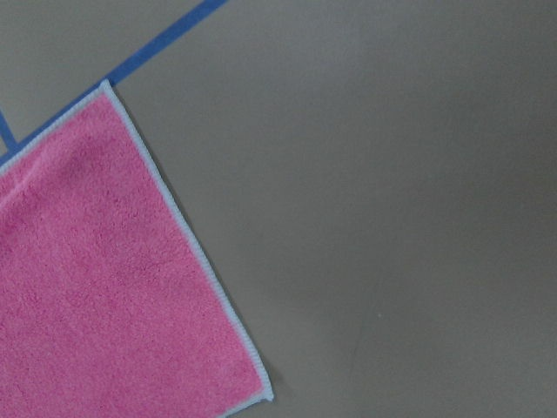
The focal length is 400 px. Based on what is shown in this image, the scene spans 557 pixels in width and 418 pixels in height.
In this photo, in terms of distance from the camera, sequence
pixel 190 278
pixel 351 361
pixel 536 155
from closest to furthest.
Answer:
pixel 536 155 < pixel 351 361 < pixel 190 278

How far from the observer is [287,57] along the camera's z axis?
0.251 m

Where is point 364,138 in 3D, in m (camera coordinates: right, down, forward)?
(0.052, -0.042, 0.244)

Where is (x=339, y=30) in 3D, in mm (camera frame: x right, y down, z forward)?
(37, -107, 242)

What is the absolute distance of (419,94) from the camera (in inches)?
9.24

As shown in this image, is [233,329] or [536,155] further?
[233,329]

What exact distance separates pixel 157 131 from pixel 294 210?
11.0cm

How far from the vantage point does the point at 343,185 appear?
0.818 ft

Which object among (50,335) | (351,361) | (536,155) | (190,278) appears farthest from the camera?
(50,335)

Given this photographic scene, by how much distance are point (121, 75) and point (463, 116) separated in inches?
8.86

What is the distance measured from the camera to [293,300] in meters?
0.263

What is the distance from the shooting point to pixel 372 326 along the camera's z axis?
25.2cm

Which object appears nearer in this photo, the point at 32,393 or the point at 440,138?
the point at 440,138

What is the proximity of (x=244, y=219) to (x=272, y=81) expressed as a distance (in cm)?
9.0

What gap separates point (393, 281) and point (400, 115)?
101 mm

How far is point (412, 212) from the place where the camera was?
0.790 feet

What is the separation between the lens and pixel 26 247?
1.015ft

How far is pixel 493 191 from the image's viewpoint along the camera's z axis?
0.229 metres

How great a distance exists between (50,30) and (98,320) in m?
0.215

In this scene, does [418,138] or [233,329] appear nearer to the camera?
[418,138]

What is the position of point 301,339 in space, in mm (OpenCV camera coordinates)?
(15, 86, 264)

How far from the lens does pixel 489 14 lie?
0.223 meters

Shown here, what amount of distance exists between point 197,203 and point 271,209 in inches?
2.03
